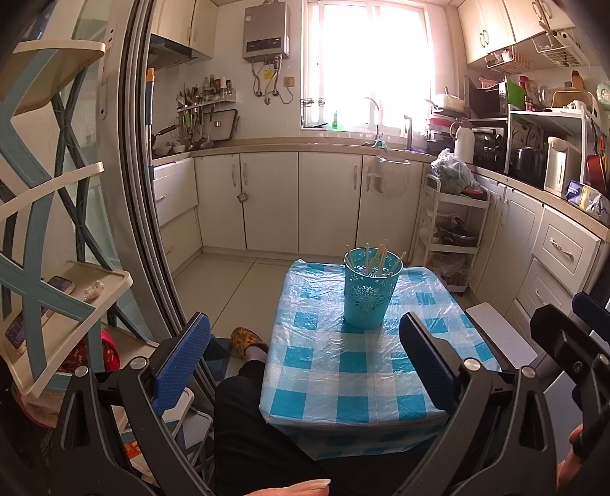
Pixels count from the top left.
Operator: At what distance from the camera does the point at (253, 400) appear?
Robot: 14.0 in, roughly.
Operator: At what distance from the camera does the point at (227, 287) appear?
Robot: 53.3 in, roughly.
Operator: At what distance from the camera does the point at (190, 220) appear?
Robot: 57.9 in, roughly.
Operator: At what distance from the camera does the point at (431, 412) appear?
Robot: 11.8 in, roughly.
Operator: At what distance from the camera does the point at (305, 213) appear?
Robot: 56.7 in, roughly.
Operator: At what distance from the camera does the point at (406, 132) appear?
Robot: 60.6 in, roughly.
